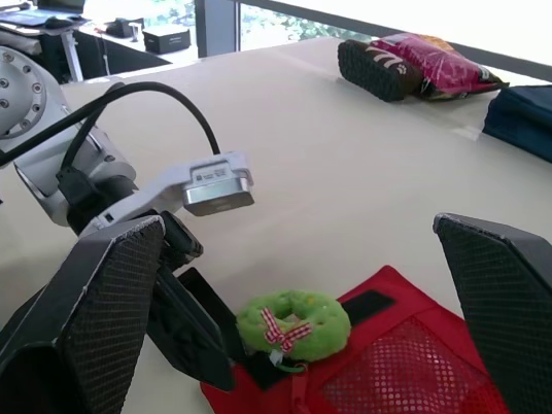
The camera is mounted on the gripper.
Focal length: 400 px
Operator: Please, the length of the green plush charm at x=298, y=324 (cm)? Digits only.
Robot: 7.5
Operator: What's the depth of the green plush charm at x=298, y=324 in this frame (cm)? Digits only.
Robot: 26.5
